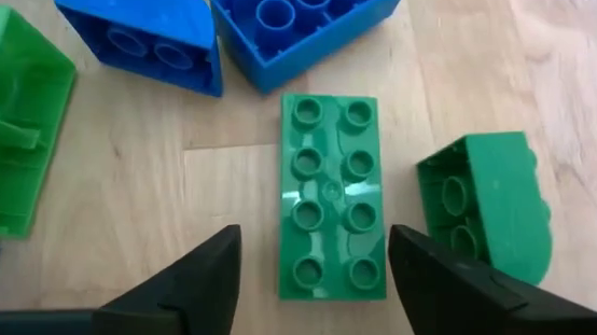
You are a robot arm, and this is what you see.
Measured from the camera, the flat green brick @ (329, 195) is 10.4cm away.
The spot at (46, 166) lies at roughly 11.3cm from the camera.
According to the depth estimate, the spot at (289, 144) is 10.8cm from the camera.
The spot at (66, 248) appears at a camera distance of 10.7cm.
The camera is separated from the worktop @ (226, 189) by 11.9cm.
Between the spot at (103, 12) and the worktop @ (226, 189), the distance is 6.4cm.
